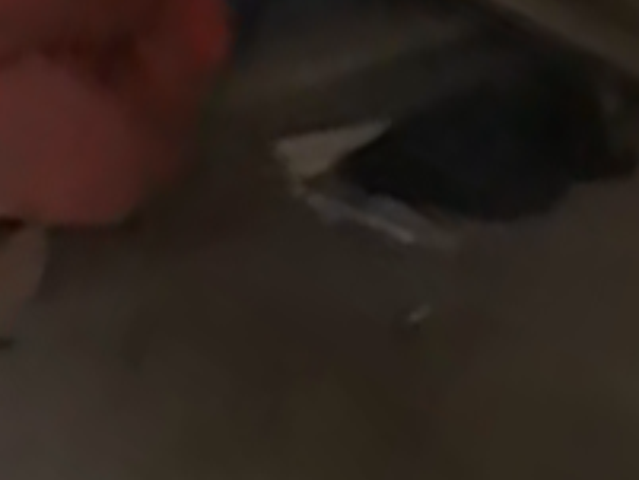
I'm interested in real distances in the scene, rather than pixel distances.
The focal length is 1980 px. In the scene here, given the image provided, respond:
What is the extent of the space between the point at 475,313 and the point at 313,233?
14.6 centimetres

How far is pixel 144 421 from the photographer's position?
1.335 m

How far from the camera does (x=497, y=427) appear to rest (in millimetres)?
1220

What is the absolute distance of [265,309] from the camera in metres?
1.398

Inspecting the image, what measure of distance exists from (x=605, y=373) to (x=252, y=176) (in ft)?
1.247

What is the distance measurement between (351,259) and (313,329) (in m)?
0.056

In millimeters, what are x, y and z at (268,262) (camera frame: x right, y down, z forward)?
(-36, 16, 1419)

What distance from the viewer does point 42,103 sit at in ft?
4.786

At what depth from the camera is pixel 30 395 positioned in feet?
4.343

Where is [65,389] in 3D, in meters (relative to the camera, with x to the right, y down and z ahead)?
(-0.171, 0.101, 1.343)

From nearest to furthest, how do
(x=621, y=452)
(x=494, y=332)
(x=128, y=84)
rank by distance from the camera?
(x=621, y=452), (x=494, y=332), (x=128, y=84)

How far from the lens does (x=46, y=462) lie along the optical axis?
127.2cm

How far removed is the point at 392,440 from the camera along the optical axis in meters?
1.274

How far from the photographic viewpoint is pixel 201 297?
4.734 feet

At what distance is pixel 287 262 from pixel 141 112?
0.190m

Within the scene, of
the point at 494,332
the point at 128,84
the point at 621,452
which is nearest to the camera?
the point at 621,452

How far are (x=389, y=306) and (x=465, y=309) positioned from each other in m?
0.058

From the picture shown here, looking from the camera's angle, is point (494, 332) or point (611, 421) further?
point (494, 332)

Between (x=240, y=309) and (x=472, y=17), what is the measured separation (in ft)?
1.098

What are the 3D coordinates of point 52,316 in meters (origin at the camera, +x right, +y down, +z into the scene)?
(-0.190, 0.055, 1.422)

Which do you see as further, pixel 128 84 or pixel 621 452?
pixel 128 84

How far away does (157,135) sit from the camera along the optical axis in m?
1.499
